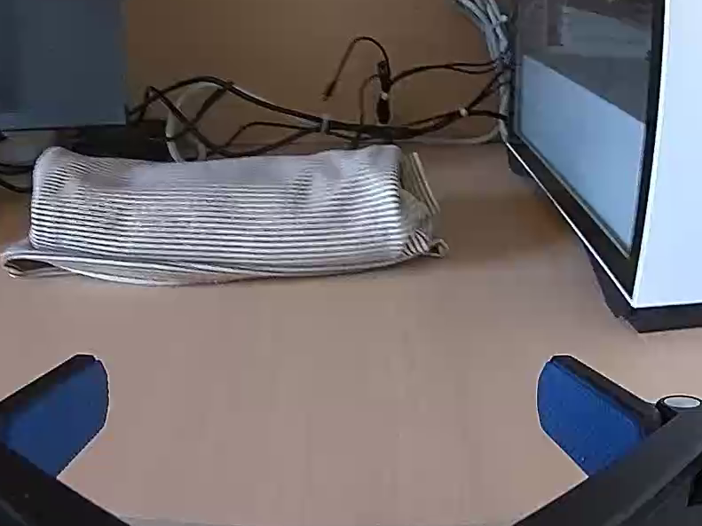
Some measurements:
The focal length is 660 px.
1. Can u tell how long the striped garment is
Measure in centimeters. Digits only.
29.4
